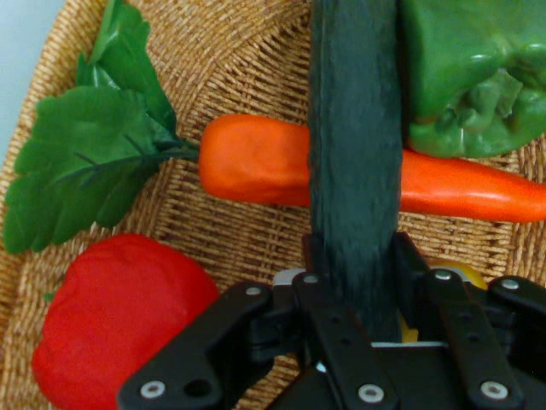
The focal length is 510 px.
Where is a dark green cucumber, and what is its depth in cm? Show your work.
Location: (354, 171)
Edge pixels: (310, 169), (399, 169)
Size in pixels = 399 - 310 = 89 px
Physical size ≈ 3.3 cm
Distance = focal length * physical size / size in pixels = 510 * 3.3 / 89 = 18.9 cm
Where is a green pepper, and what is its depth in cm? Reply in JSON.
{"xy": [465, 72], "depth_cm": 20.3}
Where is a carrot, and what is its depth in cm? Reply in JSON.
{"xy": [257, 163], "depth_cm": 24.5}
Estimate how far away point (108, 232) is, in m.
0.26
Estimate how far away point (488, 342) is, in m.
0.11
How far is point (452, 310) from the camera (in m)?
0.12
